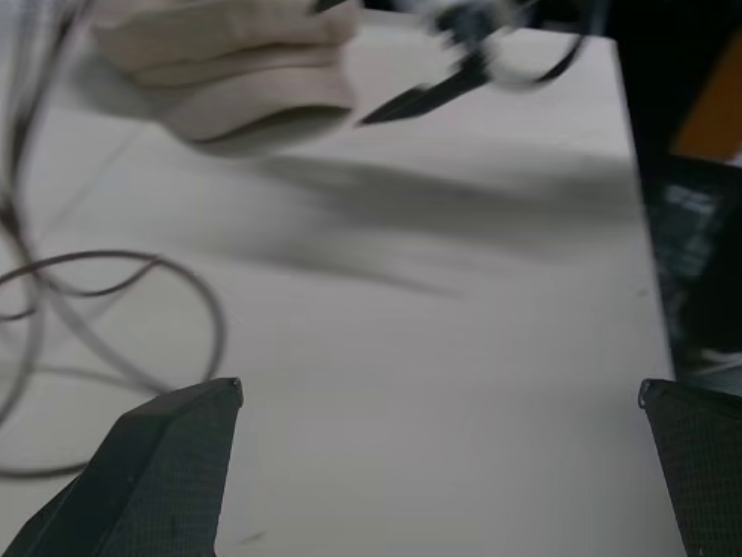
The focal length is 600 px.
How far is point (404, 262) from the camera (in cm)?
36.8
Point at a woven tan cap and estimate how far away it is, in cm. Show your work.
Location: (228, 57)
Edges: (113, 63), (339, 63)
Span in pixels = 339 - 113 = 226 px
Physical span ≈ 18.4 cm
Distance = focal length · physical span / span in pixels = 600 · 18.4 / 226 = 48.8 cm
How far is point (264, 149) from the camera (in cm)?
43.9
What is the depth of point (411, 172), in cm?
43.0
